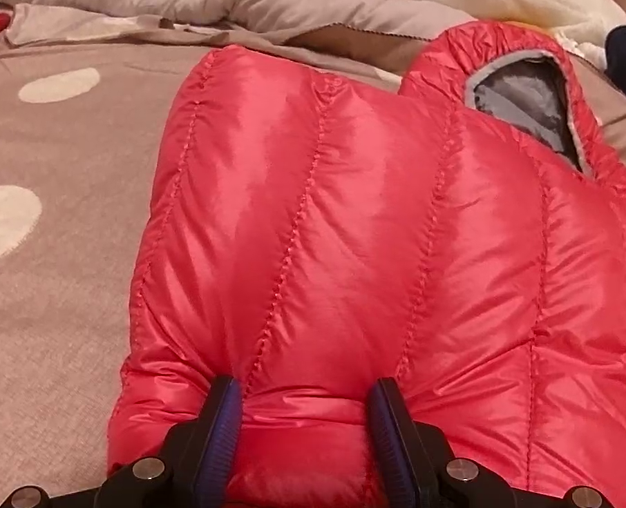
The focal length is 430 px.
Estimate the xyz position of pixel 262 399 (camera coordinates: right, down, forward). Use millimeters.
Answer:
(-13, 38, 107)

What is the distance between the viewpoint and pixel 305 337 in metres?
0.111

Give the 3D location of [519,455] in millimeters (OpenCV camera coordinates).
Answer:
(53, 51, 91)

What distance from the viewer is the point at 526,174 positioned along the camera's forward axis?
13.2cm

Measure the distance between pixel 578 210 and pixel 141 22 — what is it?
0.483m

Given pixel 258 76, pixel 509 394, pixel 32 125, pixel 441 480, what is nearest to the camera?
pixel 441 480

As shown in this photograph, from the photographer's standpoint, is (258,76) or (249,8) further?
(249,8)

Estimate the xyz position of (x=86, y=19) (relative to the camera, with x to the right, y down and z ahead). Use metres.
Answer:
(-0.284, -0.302, 0.426)

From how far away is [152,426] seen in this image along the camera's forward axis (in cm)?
9.5

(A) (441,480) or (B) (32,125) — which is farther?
(B) (32,125)

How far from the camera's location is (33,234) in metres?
0.158

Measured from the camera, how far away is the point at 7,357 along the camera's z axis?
113 millimetres

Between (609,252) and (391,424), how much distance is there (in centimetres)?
10.1

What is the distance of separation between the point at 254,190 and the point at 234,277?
0.024 m

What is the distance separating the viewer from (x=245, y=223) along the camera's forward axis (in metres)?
0.113

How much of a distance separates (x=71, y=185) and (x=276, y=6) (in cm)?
32.0

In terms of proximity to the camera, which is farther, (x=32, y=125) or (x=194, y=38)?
(x=194, y=38)

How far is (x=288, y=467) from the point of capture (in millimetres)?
93

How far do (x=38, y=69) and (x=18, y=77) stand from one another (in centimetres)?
2.3

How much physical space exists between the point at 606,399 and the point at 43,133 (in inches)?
12.06

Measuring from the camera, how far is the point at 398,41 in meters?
0.370

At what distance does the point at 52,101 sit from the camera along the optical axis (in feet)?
0.832

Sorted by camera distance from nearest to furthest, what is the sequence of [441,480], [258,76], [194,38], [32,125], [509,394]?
[441,480] → [509,394] → [258,76] → [32,125] → [194,38]
